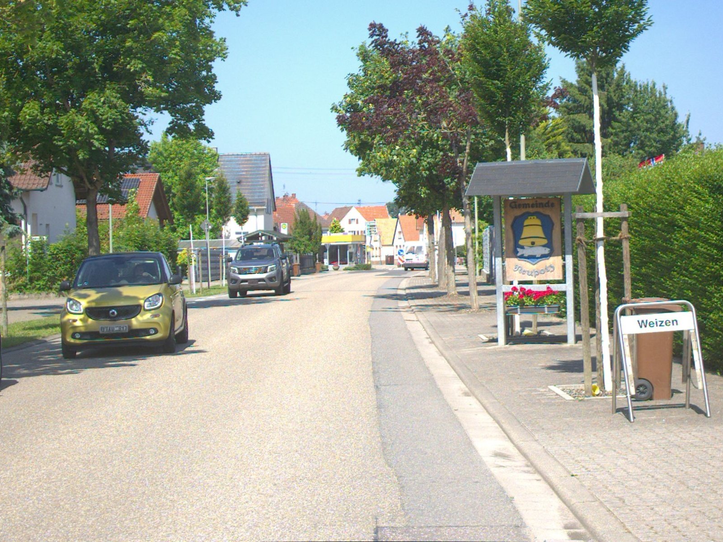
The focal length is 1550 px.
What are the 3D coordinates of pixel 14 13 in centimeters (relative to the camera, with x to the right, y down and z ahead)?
(-414, -305, 1849)

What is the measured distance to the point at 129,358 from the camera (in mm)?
22099

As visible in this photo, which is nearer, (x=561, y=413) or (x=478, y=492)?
(x=478, y=492)

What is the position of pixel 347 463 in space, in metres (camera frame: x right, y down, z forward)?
(-0.10, 1.37, 11.05)

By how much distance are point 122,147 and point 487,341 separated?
19.6 metres

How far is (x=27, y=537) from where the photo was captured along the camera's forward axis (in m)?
8.28

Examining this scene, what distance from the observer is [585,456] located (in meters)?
11.1

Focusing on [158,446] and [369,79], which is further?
[369,79]

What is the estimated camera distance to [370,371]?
18.9 meters

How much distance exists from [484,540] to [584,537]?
58cm

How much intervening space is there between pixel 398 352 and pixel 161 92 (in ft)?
60.4

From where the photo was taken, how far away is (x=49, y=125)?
38.6m

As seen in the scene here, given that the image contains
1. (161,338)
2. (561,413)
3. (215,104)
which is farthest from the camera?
(215,104)

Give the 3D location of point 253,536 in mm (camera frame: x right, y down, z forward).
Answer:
(-575, 1408, 8279)

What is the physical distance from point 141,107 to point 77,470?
29.9 m

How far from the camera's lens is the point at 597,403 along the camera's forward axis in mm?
14471

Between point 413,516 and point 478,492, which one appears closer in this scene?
point 413,516

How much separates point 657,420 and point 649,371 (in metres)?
1.75

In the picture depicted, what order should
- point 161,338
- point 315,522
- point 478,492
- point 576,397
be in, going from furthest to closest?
point 161,338 → point 576,397 → point 478,492 → point 315,522

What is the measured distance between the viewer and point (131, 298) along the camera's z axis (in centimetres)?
2287

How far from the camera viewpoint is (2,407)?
15.5 m

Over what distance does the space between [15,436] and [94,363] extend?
27.8 ft

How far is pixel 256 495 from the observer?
9570mm
